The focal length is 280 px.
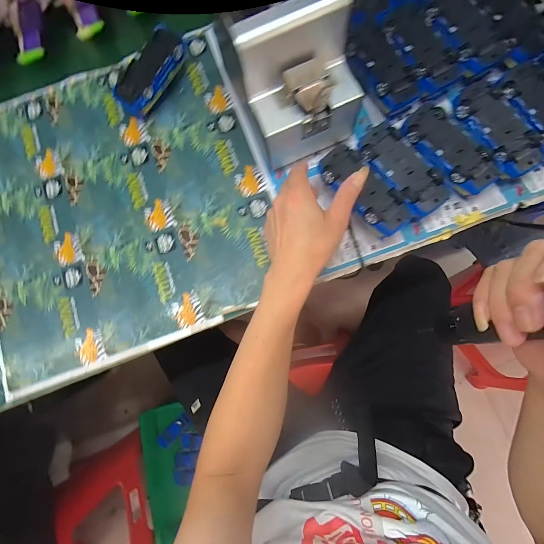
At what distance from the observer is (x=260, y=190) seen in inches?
15.50

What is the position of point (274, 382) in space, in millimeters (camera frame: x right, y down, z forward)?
(3, 122, 302)

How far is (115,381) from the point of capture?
1079mm

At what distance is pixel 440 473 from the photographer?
0.40 metres

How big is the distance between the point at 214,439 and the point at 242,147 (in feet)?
1.26

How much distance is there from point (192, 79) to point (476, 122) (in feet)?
1.33

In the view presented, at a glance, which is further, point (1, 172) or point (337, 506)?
point (1, 172)

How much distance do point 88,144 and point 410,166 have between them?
0.46 metres

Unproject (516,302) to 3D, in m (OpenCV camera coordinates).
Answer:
(0.150, 0.018, 0.168)

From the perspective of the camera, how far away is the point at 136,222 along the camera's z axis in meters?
0.40

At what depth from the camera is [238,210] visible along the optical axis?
39.0cm

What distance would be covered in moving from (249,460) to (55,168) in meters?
0.49

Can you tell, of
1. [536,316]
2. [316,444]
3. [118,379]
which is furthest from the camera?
[118,379]

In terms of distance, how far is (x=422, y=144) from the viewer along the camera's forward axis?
0.34 m

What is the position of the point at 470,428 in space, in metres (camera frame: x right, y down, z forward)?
(0.343, 0.270, 0.476)

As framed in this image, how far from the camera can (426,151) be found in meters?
0.34

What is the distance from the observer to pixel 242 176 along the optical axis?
1.312 ft

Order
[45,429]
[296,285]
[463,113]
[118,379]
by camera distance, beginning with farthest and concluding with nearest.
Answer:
1. [118,379]
2. [45,429]
3. [463,113]
4. [296,285]

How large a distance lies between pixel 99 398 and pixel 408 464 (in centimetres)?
107.1

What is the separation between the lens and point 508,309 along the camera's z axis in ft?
0.58

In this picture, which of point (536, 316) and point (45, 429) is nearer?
point (536, 316)

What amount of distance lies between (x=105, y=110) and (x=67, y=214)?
0.569 feet

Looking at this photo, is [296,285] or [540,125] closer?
[296,285]
